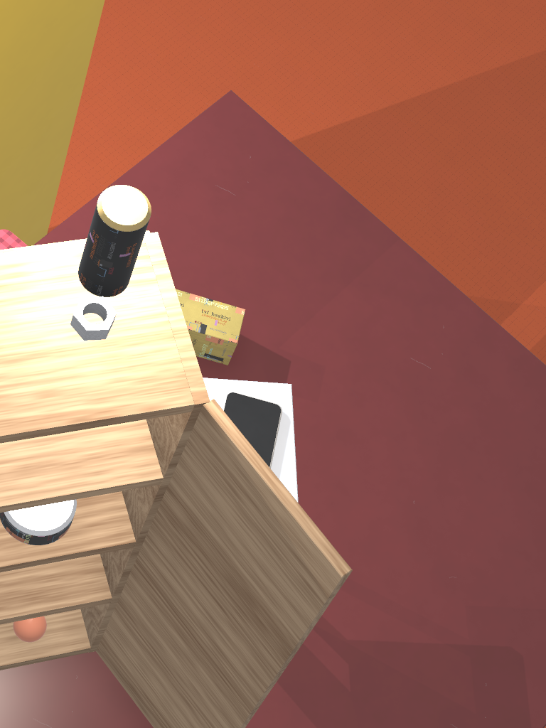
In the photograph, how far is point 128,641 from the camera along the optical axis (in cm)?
245.4

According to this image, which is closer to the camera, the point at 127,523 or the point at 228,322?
the point at 127,523

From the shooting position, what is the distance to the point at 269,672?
2160 millimetres

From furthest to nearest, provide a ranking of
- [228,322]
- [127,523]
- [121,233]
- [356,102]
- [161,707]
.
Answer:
[356,102] > [228,322] > [161,707] > [127,523] > [121,233]

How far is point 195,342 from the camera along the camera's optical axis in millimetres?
2783

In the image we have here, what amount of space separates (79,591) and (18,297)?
0.544 m

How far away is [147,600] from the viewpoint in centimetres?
233.7

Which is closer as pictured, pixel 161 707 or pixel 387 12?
pixel 161 707

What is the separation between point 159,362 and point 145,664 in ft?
1.968

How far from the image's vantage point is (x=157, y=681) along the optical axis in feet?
8.009

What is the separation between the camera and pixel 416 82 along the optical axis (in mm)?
4176

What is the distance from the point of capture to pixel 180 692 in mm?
2398

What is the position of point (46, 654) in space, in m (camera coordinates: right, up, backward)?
(-0.291, -0.373, -2.532)

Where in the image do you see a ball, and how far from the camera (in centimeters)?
(30, 628), 250.2 centimeters

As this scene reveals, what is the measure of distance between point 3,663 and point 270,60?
1.924m

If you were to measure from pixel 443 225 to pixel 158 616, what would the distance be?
6.039 feet

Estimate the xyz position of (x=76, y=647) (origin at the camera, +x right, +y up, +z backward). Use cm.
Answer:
(-25.4, -36.6, -254.6)

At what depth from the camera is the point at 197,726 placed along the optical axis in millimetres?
2408
